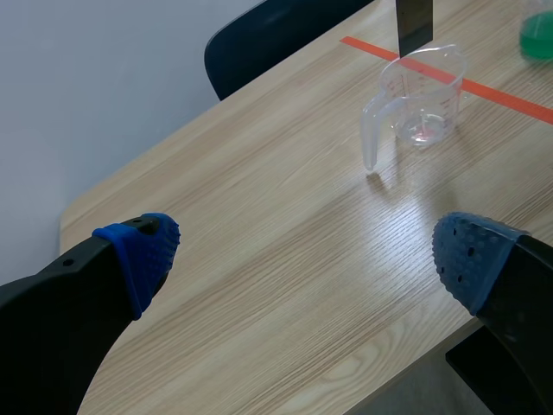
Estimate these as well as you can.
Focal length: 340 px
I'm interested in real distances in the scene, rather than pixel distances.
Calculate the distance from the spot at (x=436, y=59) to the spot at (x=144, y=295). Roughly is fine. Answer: It comes to 0.42 meters.
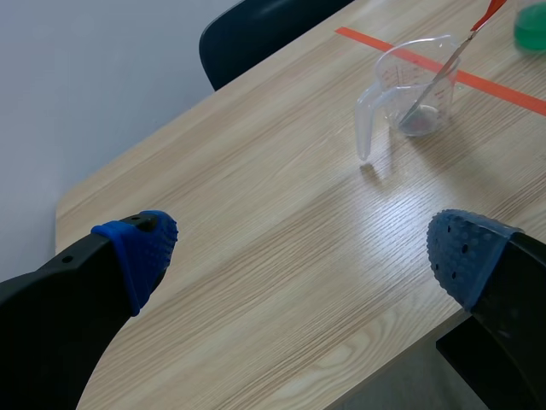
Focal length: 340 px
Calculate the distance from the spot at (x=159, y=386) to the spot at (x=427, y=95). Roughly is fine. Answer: It comes to 0.42 meters.
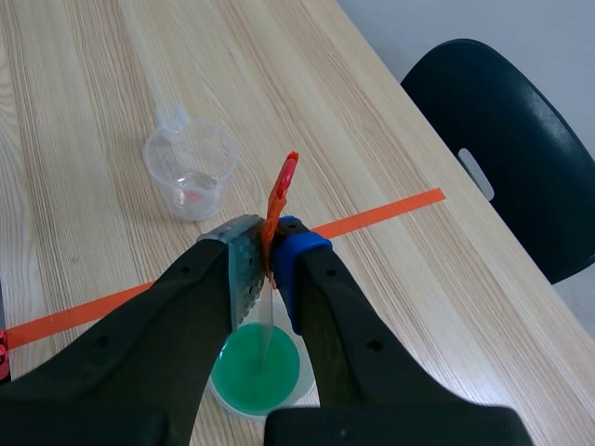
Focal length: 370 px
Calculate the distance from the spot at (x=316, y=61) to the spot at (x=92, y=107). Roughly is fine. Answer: It comes to 0.35 meters.
